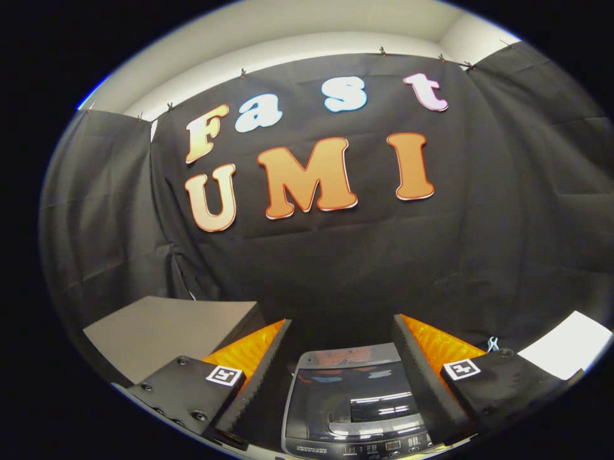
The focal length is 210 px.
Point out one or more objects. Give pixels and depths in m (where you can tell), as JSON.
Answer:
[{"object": "black cloth wall", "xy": [374, 268], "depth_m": 0.840}, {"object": "washing machine", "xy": [352, 402]}]

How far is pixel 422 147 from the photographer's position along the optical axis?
73.6 cm

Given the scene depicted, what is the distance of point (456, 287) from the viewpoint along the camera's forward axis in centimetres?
75.7

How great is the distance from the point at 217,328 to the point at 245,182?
0.761m

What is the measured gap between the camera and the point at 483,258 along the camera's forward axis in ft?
2.302

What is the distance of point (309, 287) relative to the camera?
36.60 inches

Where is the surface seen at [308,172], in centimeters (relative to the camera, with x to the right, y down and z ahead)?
(0.1, -27.4, 83.9)

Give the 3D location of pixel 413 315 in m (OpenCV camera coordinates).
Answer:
(0.495, 0.471, 0.828)

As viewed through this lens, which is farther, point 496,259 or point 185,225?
point 185,225

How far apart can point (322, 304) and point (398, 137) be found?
94.0 centimetres

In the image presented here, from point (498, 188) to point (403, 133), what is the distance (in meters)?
0.548

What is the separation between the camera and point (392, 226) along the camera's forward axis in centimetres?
80.0

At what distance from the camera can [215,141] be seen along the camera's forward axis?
940mm

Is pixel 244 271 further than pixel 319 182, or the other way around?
pixel 244 271

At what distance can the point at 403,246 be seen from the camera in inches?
31.42

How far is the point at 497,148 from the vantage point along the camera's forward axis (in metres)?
0.625

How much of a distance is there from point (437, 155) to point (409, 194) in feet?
0.835
